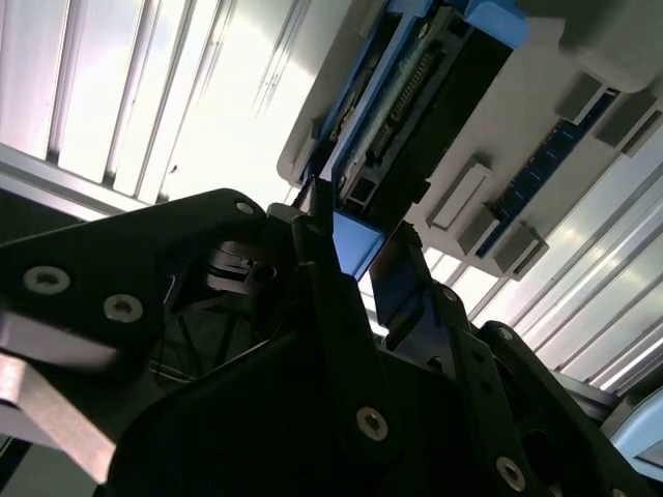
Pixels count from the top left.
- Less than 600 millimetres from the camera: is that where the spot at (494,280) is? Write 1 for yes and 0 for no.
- 1
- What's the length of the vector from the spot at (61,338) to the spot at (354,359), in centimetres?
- approx. 4.6 centimetres
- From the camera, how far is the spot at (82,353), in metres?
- approx. 0.061 metres
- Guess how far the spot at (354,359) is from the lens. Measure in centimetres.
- approx. 7.3 centimetres
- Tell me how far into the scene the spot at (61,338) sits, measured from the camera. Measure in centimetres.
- approx. 6.0 centimetres
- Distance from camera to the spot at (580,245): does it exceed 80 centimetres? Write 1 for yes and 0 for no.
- 0
